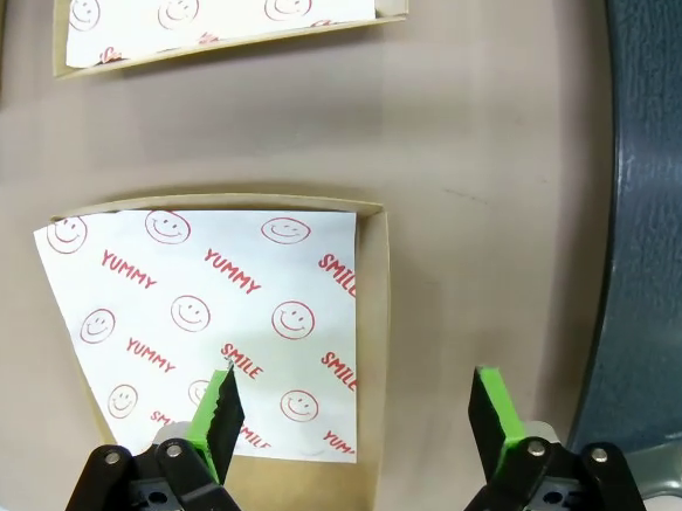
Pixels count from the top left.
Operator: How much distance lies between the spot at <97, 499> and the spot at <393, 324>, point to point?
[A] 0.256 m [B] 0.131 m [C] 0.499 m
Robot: [B] 0.131 m
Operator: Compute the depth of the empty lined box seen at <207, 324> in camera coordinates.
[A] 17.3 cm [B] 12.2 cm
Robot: [A] 17.3 cm
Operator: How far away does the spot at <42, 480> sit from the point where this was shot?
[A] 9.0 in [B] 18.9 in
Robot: [A] 9.0 in
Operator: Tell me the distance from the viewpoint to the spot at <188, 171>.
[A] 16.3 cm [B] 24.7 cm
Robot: [A] 16.3 cm
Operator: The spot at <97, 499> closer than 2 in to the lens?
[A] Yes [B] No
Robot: [B] No
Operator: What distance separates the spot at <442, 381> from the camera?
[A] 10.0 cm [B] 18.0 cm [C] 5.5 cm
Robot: [B] 18.0 cm
